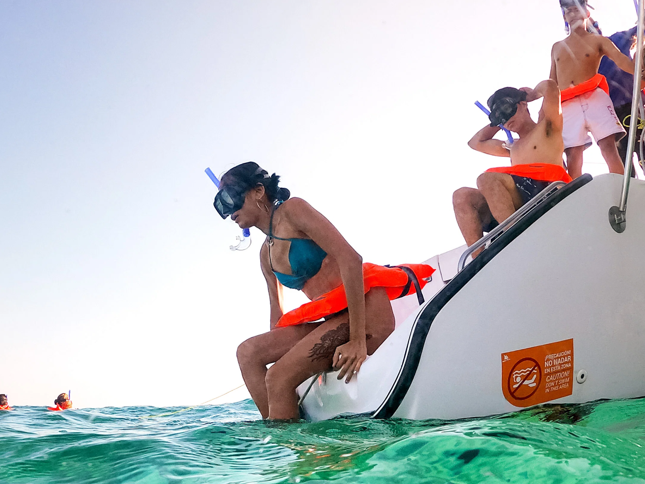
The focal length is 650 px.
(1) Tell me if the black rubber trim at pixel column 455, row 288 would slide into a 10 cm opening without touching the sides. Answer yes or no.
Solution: yes
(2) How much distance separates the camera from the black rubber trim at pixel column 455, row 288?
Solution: 264 cm
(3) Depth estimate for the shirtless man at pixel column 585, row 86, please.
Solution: 480 cm
